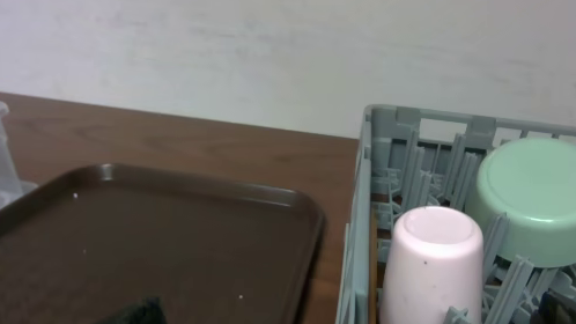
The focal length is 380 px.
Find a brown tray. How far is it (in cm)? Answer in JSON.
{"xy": [126, 233], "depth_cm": 36.6}
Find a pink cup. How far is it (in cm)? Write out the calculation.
Location: (434, 262)
Endpoints: (384, 279), (483, 285)
Apparent size = √((483 − 384)² + (285 − 279)²) = 99 px
Real size ≈ 6.4 cm
Distance from the camera = focal length × real size ÷ apparent size = 380 × 6.4 ÷ 99 = 24.6 cm
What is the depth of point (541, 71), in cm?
53.9
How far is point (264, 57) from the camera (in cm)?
57.5
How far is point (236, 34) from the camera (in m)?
0.564
